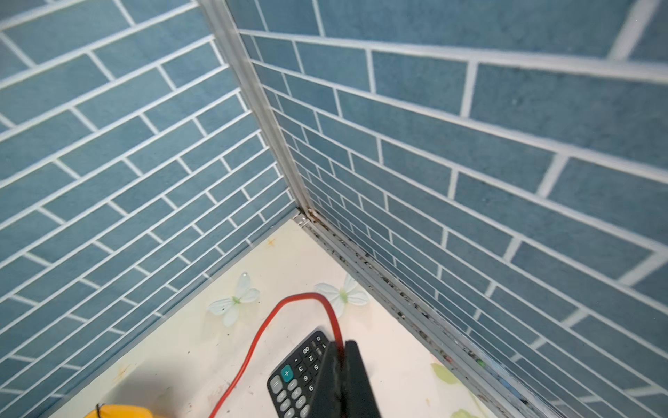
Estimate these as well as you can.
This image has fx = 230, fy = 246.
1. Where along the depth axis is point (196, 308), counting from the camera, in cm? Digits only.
52.8
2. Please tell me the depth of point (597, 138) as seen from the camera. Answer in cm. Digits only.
12.5
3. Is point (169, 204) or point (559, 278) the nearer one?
point (559, 278)
